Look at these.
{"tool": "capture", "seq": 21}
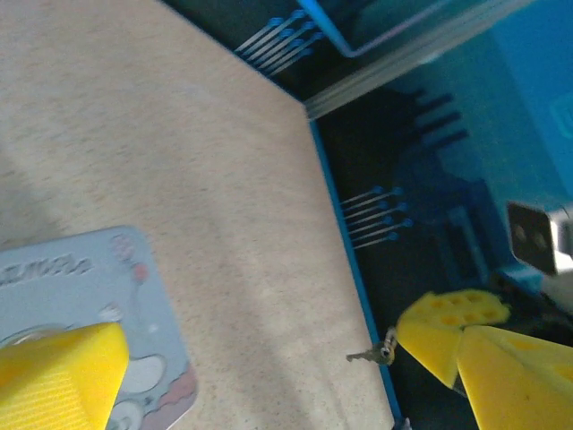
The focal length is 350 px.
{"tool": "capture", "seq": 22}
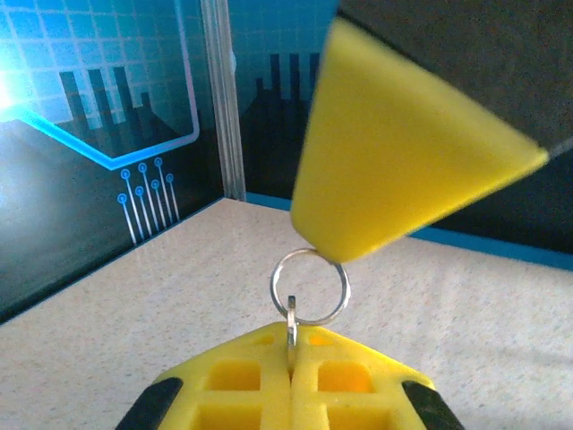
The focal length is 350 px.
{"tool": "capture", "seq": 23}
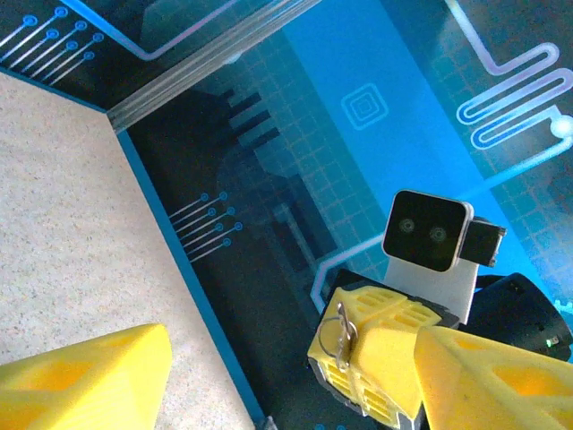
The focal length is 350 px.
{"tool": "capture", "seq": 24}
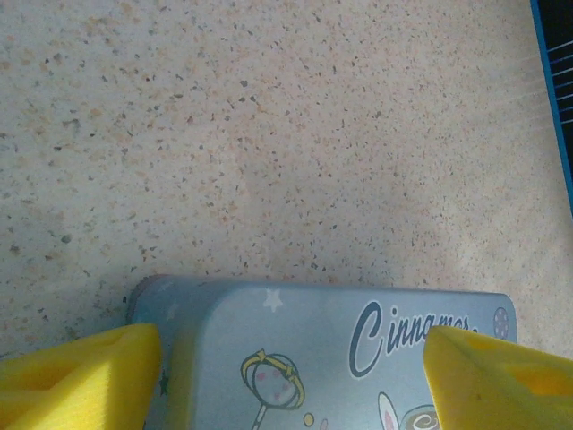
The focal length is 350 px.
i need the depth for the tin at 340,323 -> 10.3 cm
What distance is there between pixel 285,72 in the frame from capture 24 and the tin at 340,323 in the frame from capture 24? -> 14.8 cm
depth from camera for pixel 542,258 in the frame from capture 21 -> 20.2 cm
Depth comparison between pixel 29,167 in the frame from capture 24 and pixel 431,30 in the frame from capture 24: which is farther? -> Pixel 431,30 in the frame from capture 24
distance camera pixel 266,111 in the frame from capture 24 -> 18.7 cm
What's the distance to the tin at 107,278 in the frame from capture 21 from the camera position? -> 20.9 cm
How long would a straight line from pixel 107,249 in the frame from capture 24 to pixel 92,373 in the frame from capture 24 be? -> 8.0 cm
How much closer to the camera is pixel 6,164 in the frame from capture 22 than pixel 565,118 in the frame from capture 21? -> 16.8 cm
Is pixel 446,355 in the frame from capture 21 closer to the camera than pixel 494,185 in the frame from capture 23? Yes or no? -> Yes
